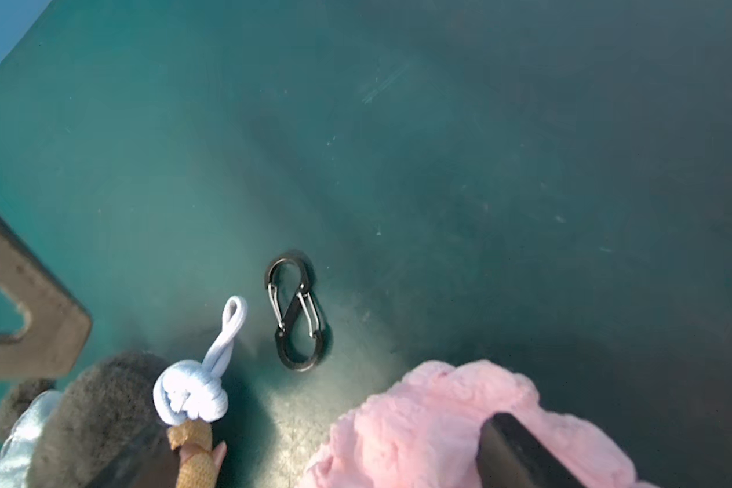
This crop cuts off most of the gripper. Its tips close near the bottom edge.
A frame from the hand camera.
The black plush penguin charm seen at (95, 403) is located eighty-nine millimetres from the end effector's fingertips.
